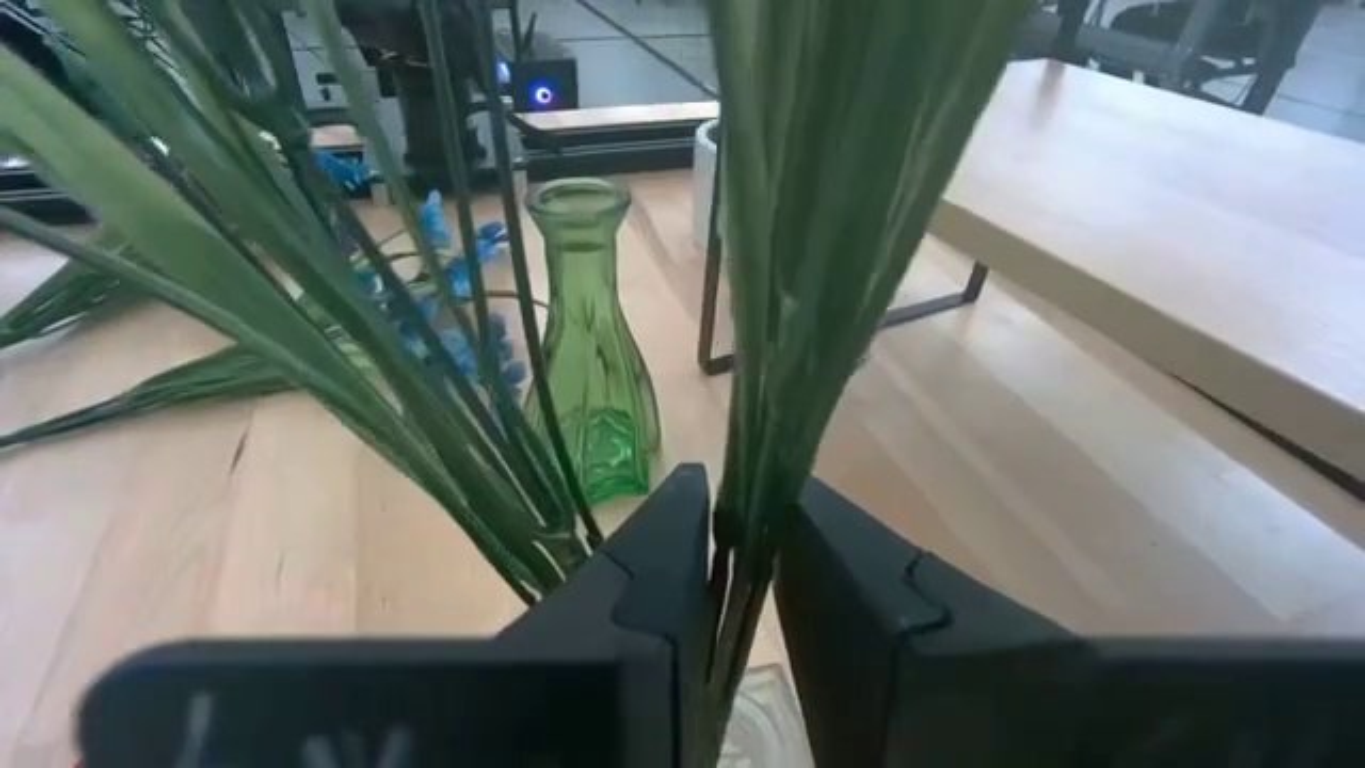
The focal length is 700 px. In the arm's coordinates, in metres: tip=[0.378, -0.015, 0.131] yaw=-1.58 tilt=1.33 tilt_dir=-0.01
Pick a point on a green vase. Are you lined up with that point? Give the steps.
Green vase: at (600, 374)
Going straight down, the gripper lands: below the picture
Error right in the picture ~ -0.043 m
Error up in the picture ~ 0.151 m
Picture right, in the arm's axes = (cos(yaw), sin(yaw)) = (cos(-1.58), sin(-1.58)) = (-0.009, -1.000)
Picture up, in the arm's axes = (-sin(yaw), cos(yaw)) = (1.000, -0.009)
Move = error right * picture right + error up * picture up = -0.043 * (-0.009, -1.000) + 0.151 * (1.000, -0.009) = (0.151, 0.042) m
New position = tip + move = (0.378, -0.015) + (0.151, 0.042) = (0.529, 0.027) m
Length of the move = sqrt(0.151**2 + 0.042**2) = 0.157 m
Lined up (within 0.02 m)? 0.157 >= 0.02, so no
